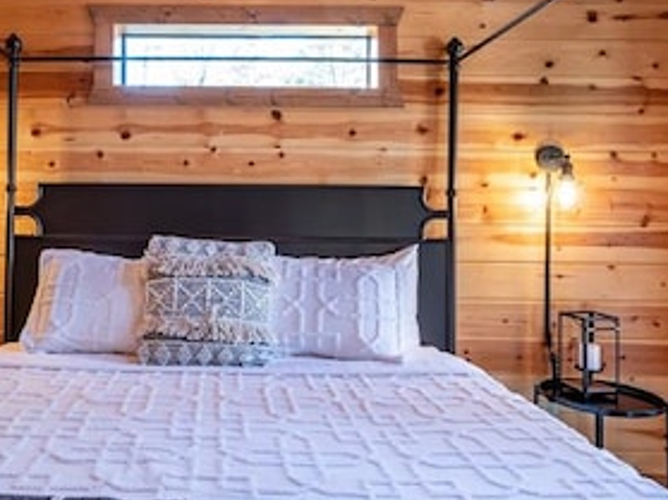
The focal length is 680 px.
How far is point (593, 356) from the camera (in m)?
2.887
